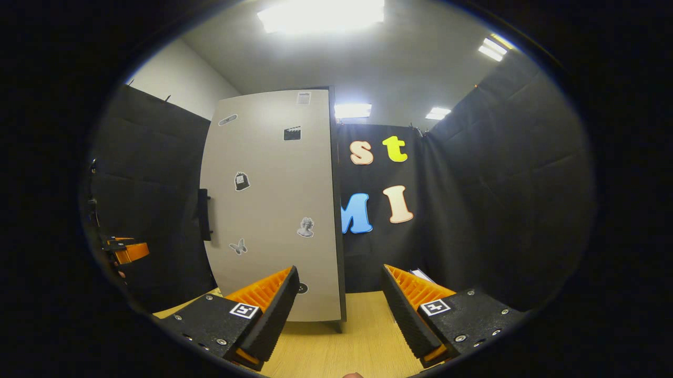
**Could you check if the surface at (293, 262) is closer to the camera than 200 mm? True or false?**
false

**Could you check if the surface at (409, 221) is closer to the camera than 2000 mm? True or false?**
true

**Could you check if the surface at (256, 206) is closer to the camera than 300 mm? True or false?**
false

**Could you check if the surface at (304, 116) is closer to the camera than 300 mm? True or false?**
false

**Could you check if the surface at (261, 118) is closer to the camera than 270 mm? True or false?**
false

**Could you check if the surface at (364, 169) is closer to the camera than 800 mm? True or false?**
false

